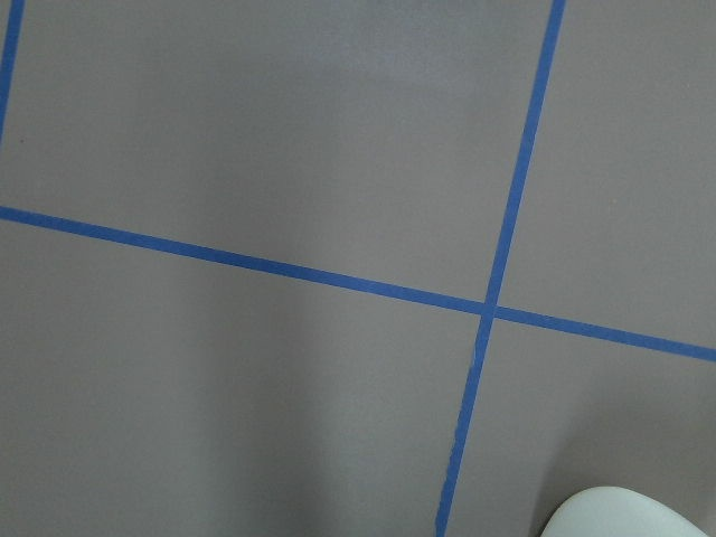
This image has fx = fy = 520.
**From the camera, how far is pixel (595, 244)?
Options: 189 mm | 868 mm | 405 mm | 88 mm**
405 mm

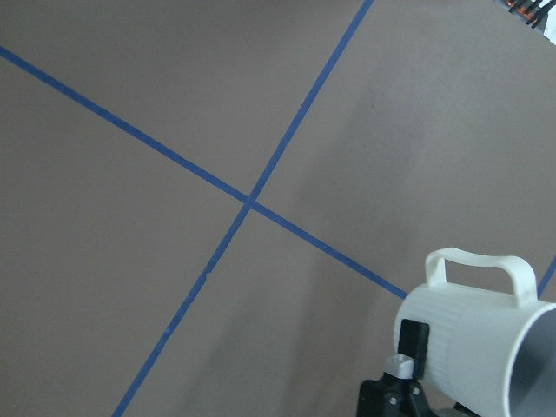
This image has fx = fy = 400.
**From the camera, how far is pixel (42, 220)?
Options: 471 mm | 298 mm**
471 mm

